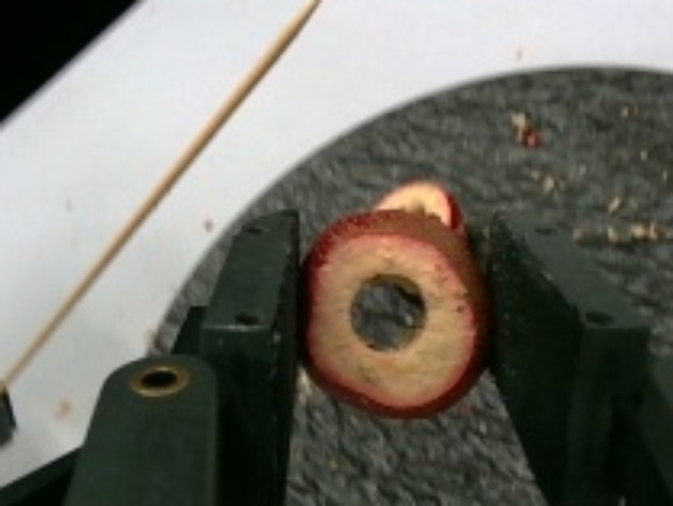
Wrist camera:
How much distance separates the camera from the point at (236, 304)? In cm, please. Digits only. -> 8.0
How much distance separates the camera from the point at (436, 420)? In cm, please. Digits only. -> 18.4
How much distance separates the camera from the point at (265, 56)? In cm, please. Digits only. -> 37.4
How much distance separates the camera from the point at (165, 497)? In cm, please. Digits only. -> 5.5
How much distance separates the camera from the point at (194, 107)? In cm, please. Digits only. -> 37.4
